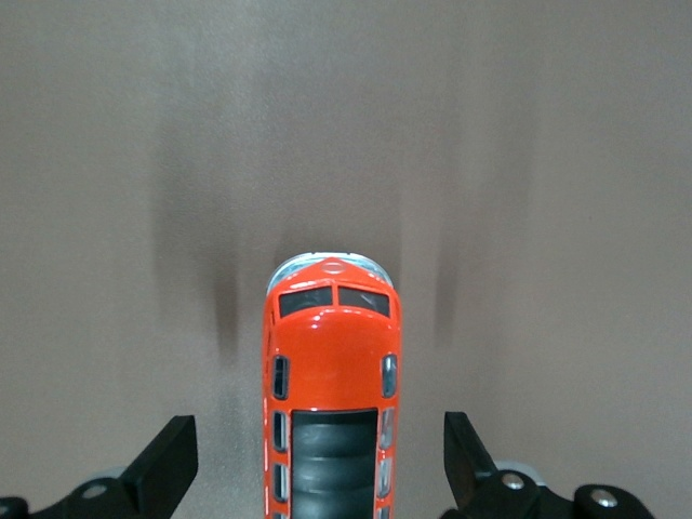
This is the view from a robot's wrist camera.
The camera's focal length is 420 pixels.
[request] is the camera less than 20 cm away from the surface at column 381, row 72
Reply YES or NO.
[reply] YES
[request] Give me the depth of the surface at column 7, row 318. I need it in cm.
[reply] About 16.2 cm from the camera.
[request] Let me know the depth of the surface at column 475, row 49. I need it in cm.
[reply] That's 16.3 cm.
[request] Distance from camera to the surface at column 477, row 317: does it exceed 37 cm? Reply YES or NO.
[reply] NO
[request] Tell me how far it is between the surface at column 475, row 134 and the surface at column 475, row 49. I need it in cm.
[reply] Close to 3.3 cm.
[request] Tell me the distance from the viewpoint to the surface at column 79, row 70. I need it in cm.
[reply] The depth is 15.1 cm.
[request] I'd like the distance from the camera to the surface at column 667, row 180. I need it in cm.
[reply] I'd estimate 18.0 cm.
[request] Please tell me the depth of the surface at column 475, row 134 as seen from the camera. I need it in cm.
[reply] Estimated at 16.9 cm.
